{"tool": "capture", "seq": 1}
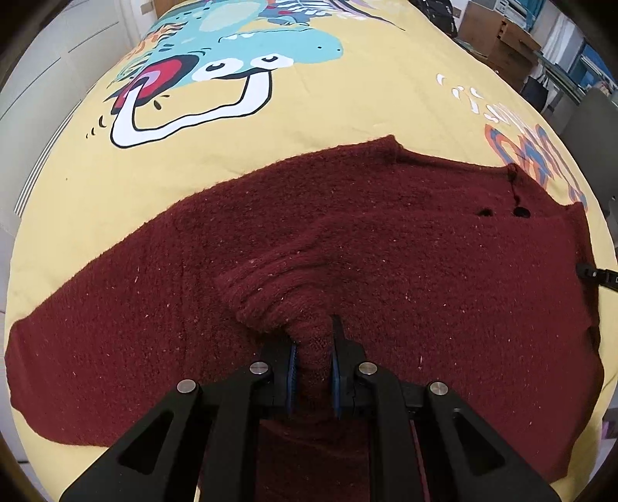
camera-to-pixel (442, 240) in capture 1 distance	150 mm
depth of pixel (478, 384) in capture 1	121 mm
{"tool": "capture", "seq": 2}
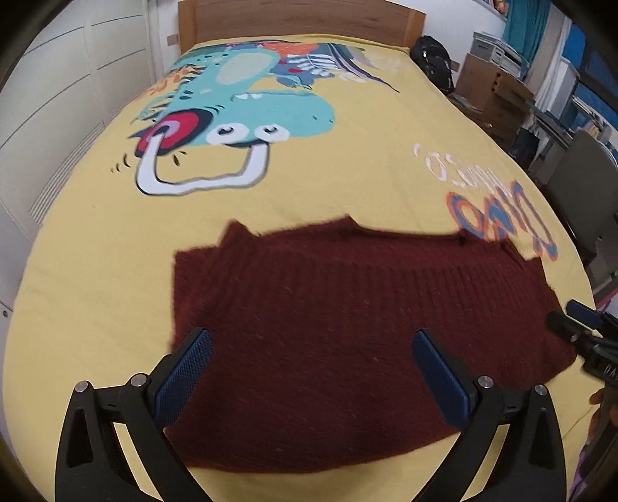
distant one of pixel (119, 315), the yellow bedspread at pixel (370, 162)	the yellow bedspread at pixel (370, 162)
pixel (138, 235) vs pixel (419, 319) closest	pixel (419, 319)
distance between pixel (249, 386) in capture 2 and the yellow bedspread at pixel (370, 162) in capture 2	366 mm
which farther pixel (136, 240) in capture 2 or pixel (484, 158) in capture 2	pixel (484, 158) in capture 2
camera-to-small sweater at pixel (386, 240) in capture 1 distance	148 mm
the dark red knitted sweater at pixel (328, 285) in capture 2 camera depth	230 mm
